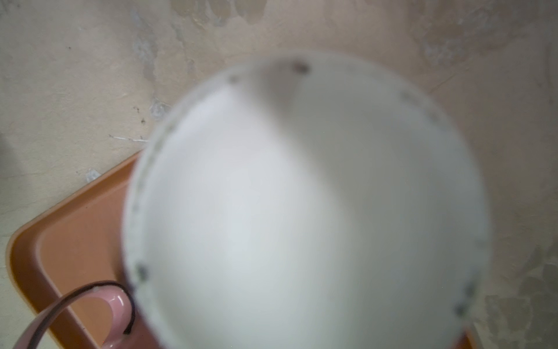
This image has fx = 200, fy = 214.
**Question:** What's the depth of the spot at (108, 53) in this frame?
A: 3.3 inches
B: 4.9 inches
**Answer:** B

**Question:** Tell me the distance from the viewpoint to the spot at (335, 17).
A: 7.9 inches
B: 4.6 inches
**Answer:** B

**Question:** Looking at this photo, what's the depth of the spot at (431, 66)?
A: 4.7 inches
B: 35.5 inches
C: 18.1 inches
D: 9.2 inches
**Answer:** A

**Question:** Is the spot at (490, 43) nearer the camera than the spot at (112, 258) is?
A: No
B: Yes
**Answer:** B

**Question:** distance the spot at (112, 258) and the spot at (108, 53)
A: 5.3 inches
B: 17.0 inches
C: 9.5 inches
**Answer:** A

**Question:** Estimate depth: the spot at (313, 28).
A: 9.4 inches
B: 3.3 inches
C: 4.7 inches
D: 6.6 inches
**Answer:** C

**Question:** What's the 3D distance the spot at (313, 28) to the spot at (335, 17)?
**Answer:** 0.5 inches

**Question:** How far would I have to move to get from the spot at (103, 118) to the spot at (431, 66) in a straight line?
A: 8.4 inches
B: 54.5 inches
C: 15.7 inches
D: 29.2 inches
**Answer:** A

